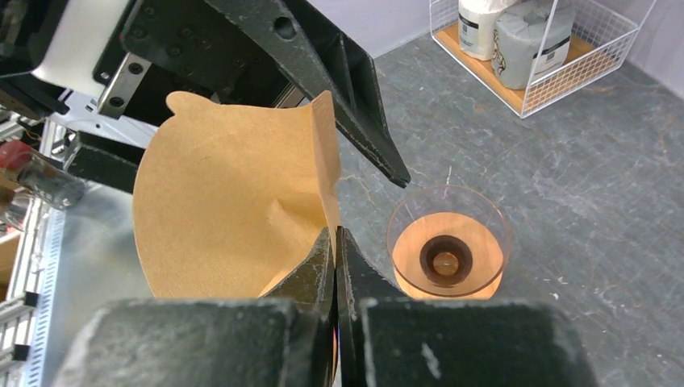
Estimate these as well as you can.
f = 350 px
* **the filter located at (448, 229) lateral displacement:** Right: 13.0 cm
